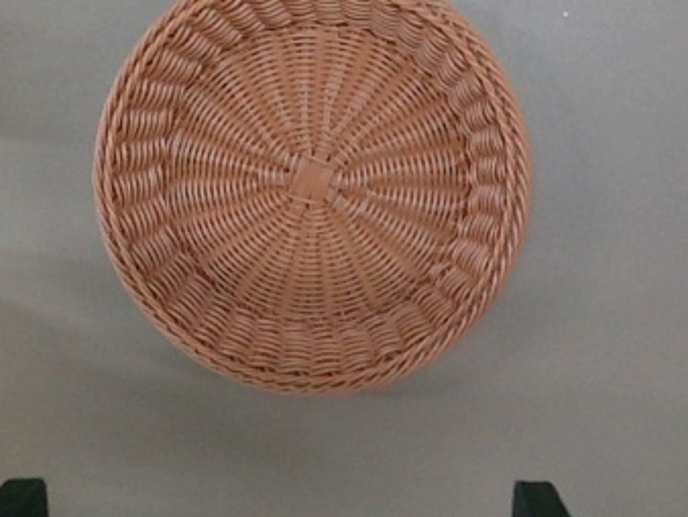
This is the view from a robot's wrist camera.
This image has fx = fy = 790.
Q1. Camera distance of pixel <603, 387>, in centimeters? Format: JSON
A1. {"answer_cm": 60.1}

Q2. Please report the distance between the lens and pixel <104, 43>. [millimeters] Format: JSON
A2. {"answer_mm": 568}

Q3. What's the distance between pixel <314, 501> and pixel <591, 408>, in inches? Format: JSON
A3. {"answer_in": 9.0}

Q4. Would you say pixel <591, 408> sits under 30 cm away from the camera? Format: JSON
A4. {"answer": false}

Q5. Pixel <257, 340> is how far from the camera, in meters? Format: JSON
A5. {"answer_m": 0.575}

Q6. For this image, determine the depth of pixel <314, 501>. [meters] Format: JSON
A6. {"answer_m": 0.630}

